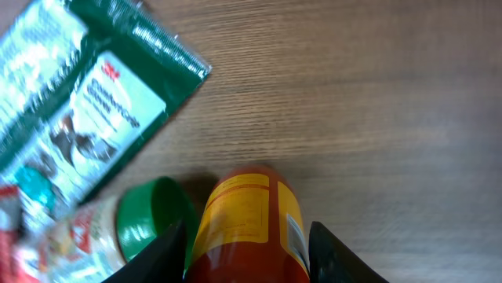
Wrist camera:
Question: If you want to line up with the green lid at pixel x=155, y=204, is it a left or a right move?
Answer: left

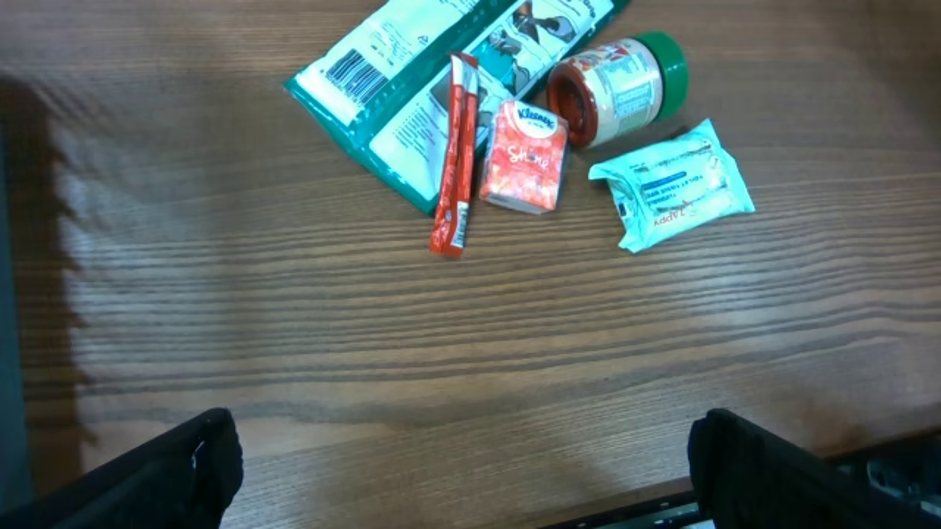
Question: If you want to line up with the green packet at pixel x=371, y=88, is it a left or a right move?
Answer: left

